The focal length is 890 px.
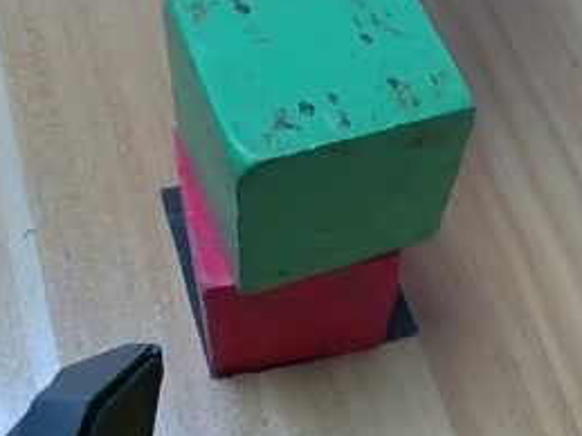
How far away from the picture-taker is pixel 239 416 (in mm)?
193

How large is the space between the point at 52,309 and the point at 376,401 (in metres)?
0.077

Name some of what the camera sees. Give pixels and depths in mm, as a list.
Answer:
- green block [324,104]: 142 mm
- plain red block [302,309]: 180 mm

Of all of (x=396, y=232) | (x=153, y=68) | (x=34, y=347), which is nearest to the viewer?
(x=396, y=232)

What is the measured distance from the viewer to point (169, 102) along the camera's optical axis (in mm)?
242

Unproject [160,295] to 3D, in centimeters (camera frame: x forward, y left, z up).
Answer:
(20.9, 3.0, -1.9)

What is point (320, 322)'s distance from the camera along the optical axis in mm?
186

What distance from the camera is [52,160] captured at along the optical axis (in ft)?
0.754

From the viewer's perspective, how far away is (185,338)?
0.666 feet

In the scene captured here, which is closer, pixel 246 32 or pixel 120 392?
pixel 120 392

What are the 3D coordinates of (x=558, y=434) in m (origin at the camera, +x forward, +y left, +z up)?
(0.191, -0.060, -0.048)

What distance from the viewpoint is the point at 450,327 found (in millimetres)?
207

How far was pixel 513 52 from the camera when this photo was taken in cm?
25.7

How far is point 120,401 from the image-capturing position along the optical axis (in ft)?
0.343

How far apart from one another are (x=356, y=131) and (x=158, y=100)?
0.372ft

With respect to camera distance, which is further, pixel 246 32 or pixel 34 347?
pixel 34 347

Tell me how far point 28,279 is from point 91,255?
0.015 m

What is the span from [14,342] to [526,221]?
12.7 centimetres
